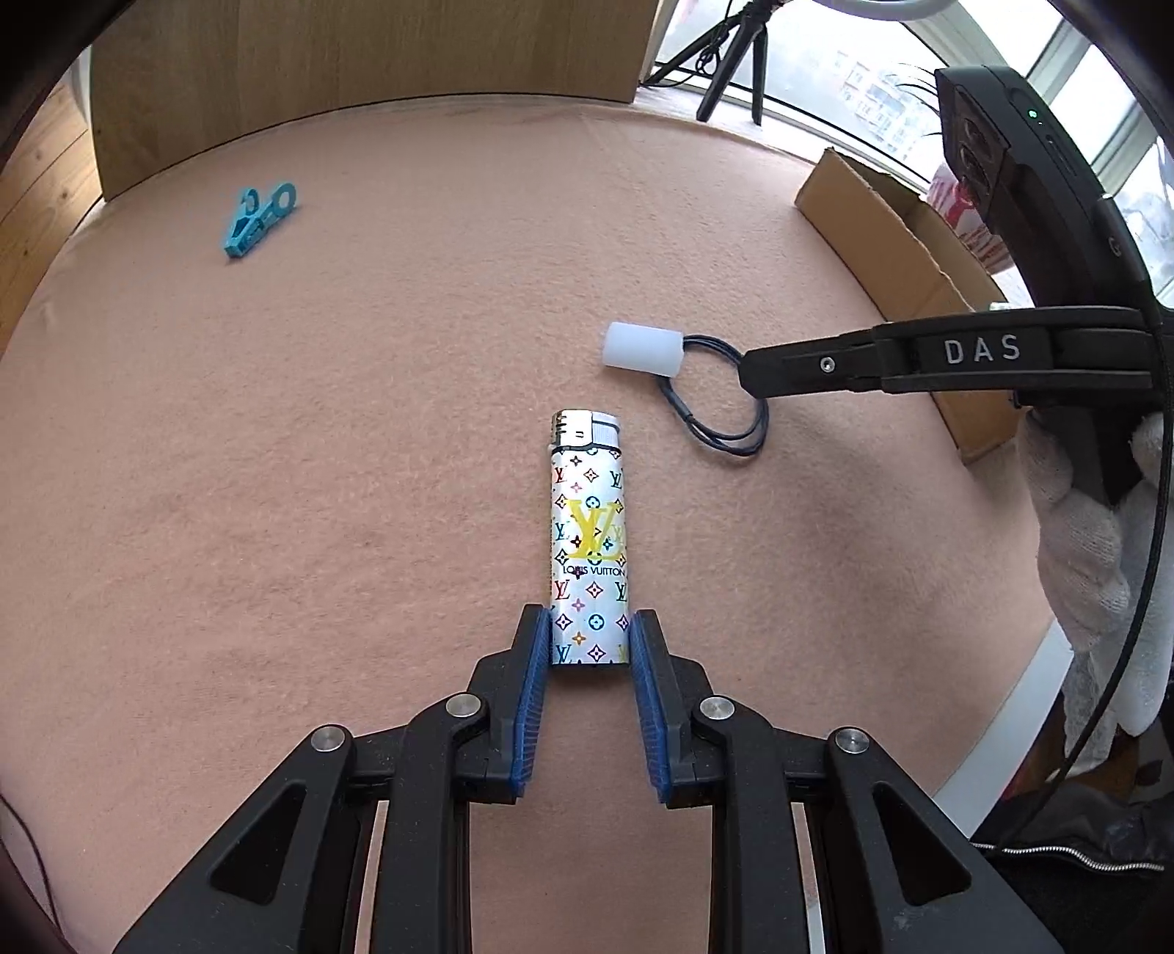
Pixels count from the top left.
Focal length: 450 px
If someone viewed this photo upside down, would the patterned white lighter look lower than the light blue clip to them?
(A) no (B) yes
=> A
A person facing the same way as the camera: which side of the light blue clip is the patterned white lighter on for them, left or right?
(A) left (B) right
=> B
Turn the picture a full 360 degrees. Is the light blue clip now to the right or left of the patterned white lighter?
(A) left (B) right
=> A
